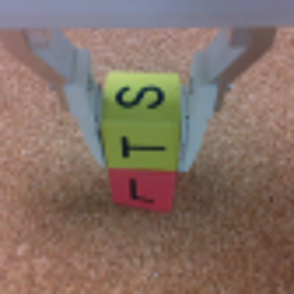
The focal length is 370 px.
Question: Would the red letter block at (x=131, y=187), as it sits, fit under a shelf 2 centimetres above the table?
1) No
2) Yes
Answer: 1

